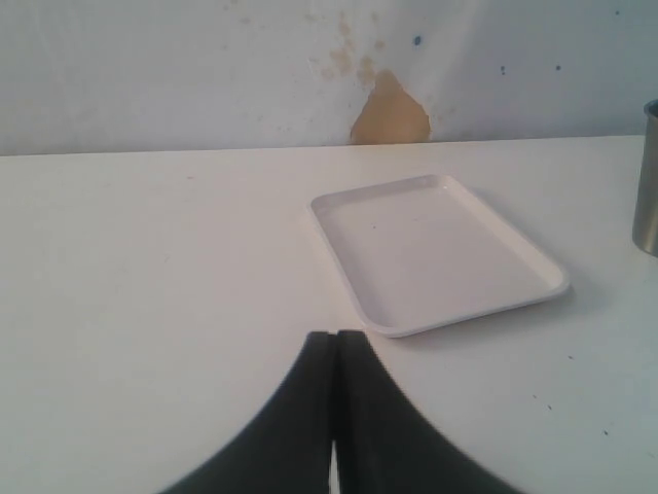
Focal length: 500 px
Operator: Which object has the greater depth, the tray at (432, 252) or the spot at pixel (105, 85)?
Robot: spot at pixel (105, 85)
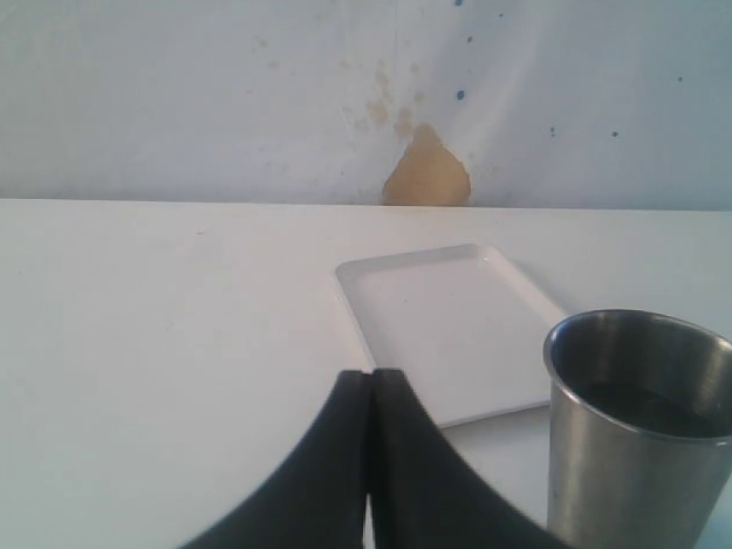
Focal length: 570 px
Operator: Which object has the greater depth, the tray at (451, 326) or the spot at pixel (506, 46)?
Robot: spot at pixel (506, 46)
